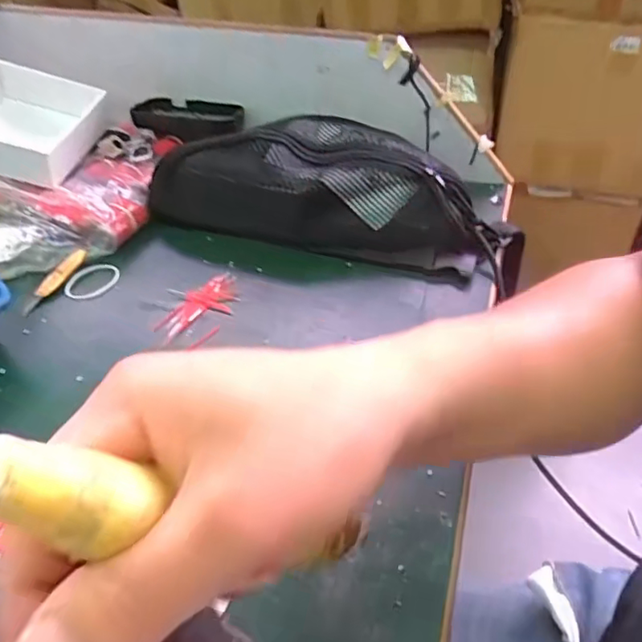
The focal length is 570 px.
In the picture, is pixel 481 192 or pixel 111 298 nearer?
pixel 111 298

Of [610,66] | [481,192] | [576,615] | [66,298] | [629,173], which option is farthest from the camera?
[629,173]

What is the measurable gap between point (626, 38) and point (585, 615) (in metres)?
1.140

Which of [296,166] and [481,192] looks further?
[481,192]

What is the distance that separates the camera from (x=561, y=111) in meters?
1.125

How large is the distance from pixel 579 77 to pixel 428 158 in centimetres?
74.2

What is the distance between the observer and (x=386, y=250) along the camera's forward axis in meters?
0.480

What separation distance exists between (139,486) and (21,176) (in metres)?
0.458

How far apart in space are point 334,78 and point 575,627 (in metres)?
0.492

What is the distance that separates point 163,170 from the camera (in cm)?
50.7

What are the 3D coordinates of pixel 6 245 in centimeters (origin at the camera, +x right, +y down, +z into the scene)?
(-24.6, -6.0, 46.5)

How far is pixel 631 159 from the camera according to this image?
125.8 centimetres

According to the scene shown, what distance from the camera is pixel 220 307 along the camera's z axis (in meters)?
0.453

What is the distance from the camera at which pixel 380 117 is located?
561 millimetres

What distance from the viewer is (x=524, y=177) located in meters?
1.419

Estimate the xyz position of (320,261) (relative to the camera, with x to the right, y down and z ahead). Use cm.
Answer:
(0.0, -5.2, 49.8)

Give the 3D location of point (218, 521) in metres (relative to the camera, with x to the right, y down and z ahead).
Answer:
(-0.025, 0.050, 0.149)

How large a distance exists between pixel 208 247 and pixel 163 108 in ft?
0.660

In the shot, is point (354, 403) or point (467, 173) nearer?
point (354, 403)

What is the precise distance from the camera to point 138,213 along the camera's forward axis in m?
0.518

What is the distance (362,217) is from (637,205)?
3.944 feet

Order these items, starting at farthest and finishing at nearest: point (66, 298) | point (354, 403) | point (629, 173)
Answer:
point (629, 173) → point (66, 298) → point (354, 403)

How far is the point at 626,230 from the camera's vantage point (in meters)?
1.466
